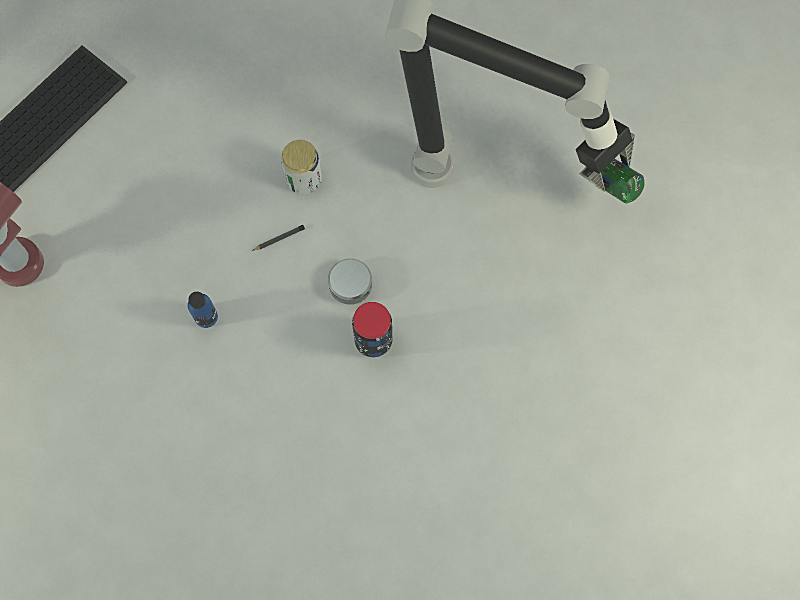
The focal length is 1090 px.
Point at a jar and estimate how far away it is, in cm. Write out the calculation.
Position in the image: (301, 166)
Opposite edges: (284, 170), (319, 163)
Size in pixels = sqrt((319 - 284)**2 + (170 - 163)**2) = 36 px
Actual size ~ 6.9 cm
Distance = focal length * actual size / size in pixels = 1090 * 6.9 / 36 = 208.9 cm
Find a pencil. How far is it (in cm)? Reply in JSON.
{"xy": [279, 237], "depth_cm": 213.5}
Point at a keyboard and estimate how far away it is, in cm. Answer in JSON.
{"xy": [54, 114], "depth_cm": 221.2}
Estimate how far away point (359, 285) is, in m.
2.077
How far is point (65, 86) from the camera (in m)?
2.236
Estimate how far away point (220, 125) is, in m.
2.223
